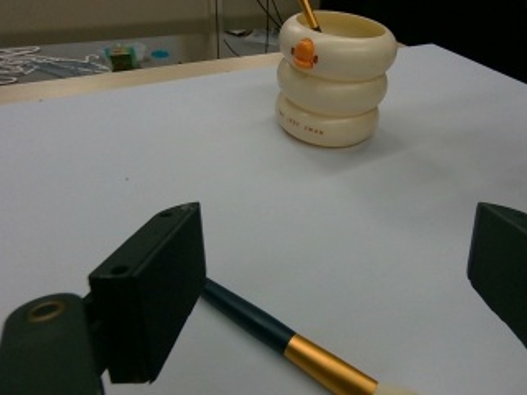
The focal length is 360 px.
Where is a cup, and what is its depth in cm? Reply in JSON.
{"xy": [338, 60], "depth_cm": 27.6}
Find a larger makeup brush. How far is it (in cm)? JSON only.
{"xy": [340, 377], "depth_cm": 16.6}
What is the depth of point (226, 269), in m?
0.219
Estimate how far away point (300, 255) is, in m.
0.233
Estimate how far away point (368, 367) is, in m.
0.182
